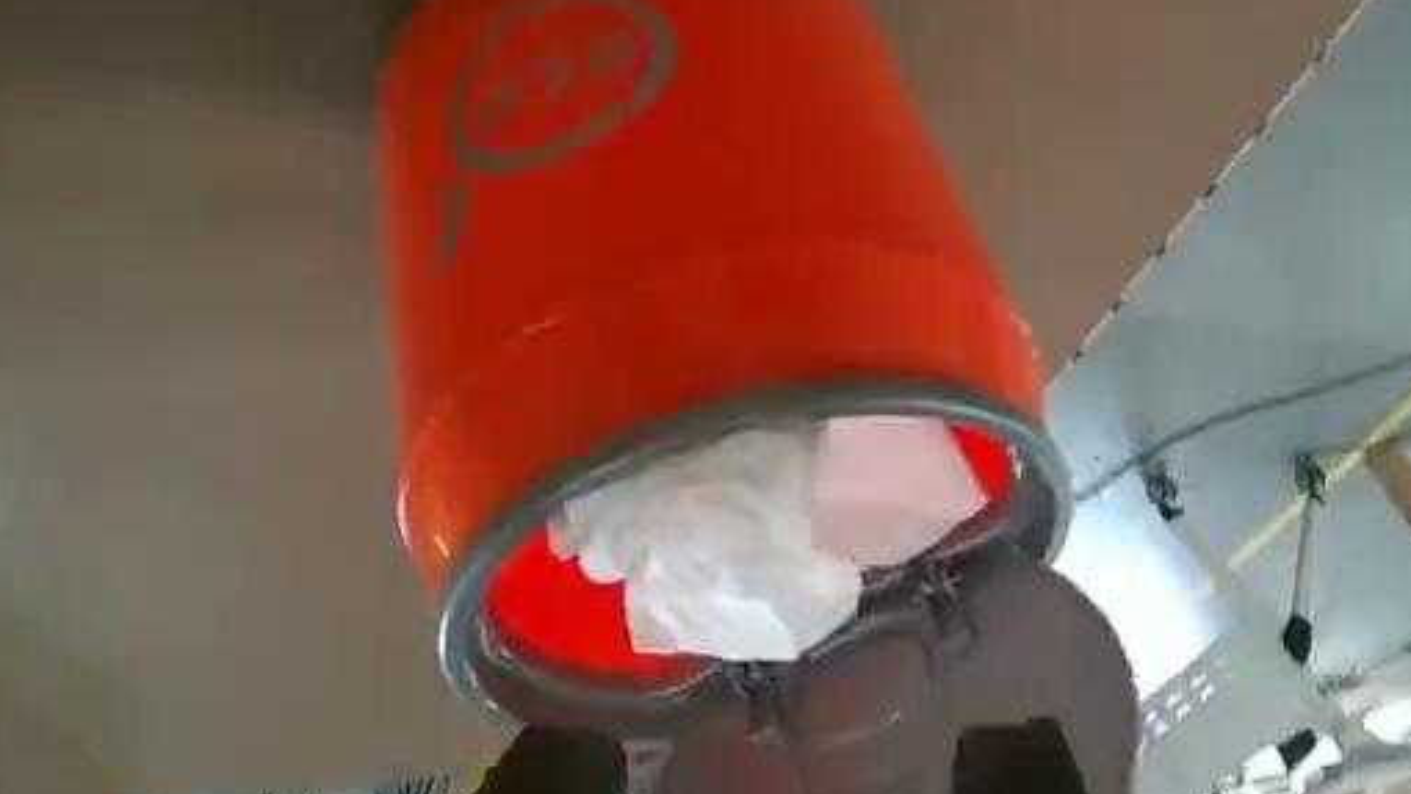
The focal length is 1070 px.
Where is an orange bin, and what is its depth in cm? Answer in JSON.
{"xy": [679, 225], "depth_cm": 23.5}
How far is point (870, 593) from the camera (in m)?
0.315
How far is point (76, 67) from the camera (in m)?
0.319
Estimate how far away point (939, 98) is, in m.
0.426
